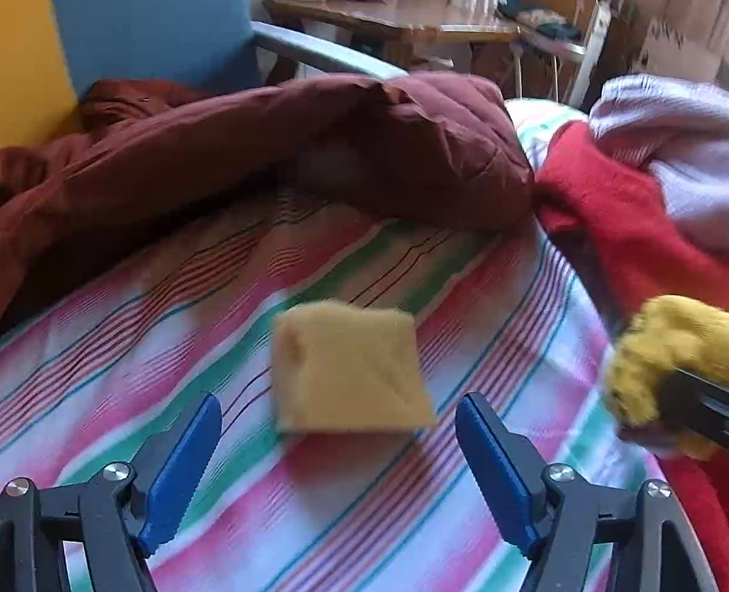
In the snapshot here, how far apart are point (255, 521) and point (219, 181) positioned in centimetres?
18.4

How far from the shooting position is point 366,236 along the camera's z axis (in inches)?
9.72

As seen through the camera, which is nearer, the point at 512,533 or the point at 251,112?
the point at 512,533

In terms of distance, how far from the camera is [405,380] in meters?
0.16

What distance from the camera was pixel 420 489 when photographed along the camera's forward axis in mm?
158

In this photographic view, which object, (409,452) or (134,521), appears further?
(409,452)

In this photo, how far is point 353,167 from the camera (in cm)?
21.7

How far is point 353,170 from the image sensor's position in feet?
0.72

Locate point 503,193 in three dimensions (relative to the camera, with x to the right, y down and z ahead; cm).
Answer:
(8.5, -6.2, 21.2)

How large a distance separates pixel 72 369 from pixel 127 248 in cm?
8.8

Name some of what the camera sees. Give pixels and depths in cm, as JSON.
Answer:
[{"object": "yellow sponge", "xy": [349, 374], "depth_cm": 15.0}, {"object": "bed", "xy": [346, 569], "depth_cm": 13.1}]

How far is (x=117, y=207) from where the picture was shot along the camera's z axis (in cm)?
17.6

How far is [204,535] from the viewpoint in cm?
13.0

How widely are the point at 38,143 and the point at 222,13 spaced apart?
1.368 feet

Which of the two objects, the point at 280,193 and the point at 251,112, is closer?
the point at 251,112

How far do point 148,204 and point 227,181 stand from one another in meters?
0.05

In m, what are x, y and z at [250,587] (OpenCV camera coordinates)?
(-0.046, 0.125, 0.119)

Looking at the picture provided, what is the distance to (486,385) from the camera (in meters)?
0.19
